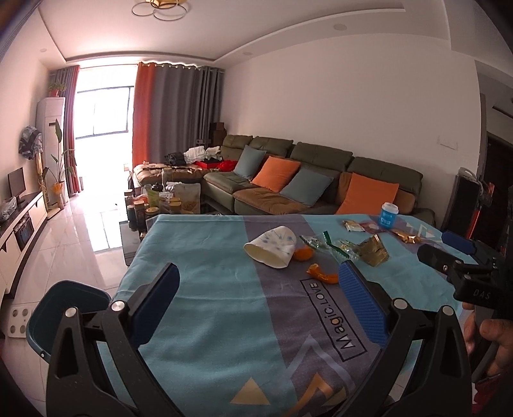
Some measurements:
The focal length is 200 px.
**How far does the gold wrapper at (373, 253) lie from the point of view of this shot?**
0.333 m

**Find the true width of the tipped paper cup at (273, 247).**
0.085 m

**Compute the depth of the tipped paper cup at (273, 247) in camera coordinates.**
0.341 m

